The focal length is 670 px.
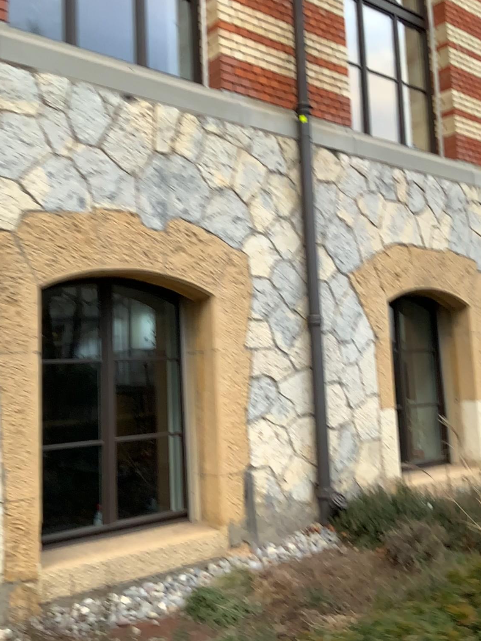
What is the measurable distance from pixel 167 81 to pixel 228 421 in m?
2.49

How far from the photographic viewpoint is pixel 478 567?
69.2 inches

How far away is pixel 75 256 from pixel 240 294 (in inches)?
51.8

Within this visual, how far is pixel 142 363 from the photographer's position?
16.1 ft

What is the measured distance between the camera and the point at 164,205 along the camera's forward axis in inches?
183

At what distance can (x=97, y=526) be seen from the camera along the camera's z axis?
14.7 ft

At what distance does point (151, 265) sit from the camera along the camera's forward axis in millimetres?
4486

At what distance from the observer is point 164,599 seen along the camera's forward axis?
12.7ft

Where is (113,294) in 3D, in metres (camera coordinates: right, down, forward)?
(-0.91, -0.19, 4.79)

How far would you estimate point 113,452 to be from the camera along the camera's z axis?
4650mm

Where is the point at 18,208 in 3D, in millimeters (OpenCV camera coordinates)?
(-1321, -666, 3943)

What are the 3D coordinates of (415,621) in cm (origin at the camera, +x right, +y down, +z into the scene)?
(36, 62, 142)

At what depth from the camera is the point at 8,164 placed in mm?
3922

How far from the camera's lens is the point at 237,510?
4.76 metres

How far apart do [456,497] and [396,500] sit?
46cm

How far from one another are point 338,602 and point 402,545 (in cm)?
62

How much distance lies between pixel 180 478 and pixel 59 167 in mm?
2400

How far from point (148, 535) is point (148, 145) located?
265cm
